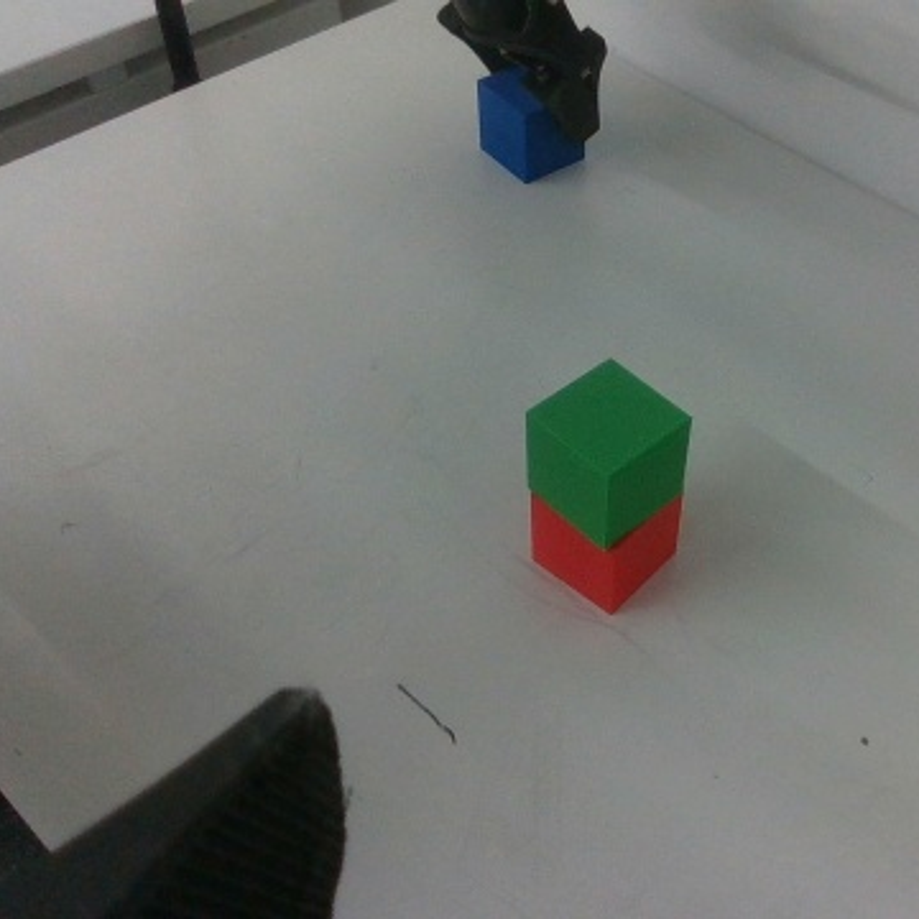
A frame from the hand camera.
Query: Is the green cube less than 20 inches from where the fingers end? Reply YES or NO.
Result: YES
